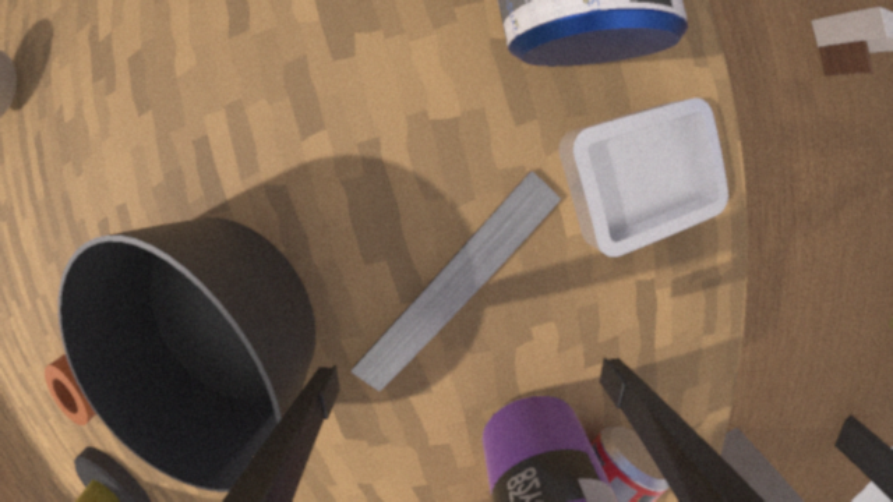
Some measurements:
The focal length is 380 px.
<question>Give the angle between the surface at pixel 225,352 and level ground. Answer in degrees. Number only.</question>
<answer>0</answer>
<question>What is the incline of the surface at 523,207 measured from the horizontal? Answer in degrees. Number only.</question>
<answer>0</answer>
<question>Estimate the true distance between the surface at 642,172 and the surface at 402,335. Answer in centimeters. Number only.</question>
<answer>13.2</answer>
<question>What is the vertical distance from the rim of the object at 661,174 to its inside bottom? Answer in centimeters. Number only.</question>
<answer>1.2</answer>
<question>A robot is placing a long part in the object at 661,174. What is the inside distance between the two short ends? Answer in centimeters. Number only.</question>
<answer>6.2</answer>
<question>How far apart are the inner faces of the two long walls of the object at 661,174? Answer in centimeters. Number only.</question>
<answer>4.2</answer>
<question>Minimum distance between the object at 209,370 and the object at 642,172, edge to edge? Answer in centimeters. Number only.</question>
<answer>12.5</answer>
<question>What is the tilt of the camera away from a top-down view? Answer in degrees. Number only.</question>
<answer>15</answer>
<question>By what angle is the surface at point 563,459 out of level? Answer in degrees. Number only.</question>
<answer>90</answer>
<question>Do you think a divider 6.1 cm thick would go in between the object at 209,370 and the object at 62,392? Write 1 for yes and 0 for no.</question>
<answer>1</answer>
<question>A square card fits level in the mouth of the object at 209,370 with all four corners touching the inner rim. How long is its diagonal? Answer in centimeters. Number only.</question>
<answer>11.2</answer>
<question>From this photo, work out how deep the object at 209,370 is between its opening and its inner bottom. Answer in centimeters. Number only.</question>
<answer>6.4</answer>
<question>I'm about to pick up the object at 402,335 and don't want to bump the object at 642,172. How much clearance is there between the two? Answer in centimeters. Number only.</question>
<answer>0.6</answer>
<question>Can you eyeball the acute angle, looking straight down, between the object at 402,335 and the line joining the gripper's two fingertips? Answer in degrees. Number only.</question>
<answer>48</answer>
